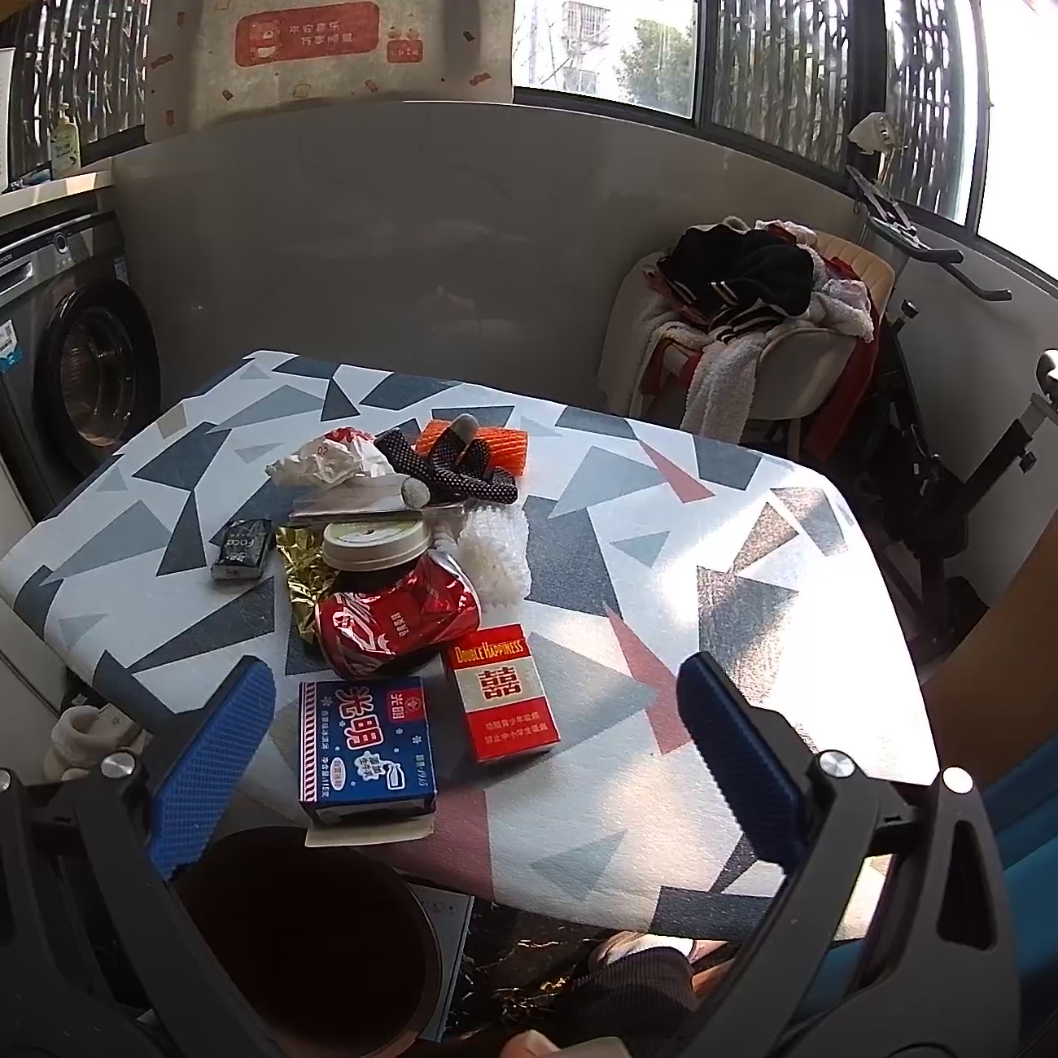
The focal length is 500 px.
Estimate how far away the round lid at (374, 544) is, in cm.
37.7
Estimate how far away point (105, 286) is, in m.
0.804
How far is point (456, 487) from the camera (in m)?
0.393
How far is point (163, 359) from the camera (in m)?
1.222
